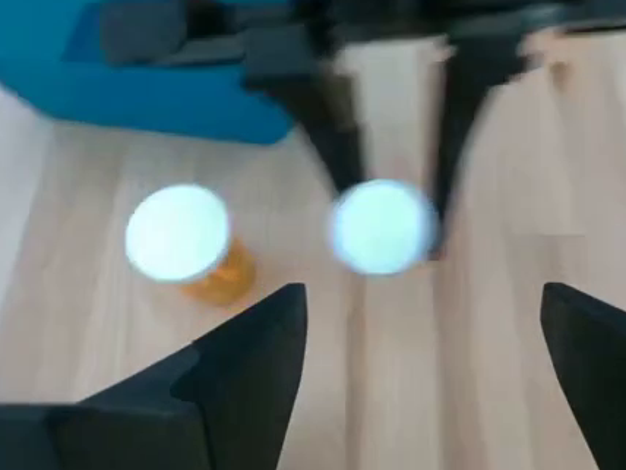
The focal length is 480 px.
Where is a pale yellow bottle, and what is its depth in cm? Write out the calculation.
Pixel: (186, 251)
Edges: (177, 283), (214, 194)
Size in pixels = √((214 - 177)² + (283 - 194)²) = 96 px
Physical size ≈ 4.2 cm
Distance from the camera = focal length · physical size / size in pixels = 480 · 4.2 / 96 = 21.0 cm
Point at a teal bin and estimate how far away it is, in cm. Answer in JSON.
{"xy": [18, 24], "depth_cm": 28.1}
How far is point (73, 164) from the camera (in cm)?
28.8
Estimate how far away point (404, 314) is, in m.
0.261
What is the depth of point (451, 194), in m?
0.165
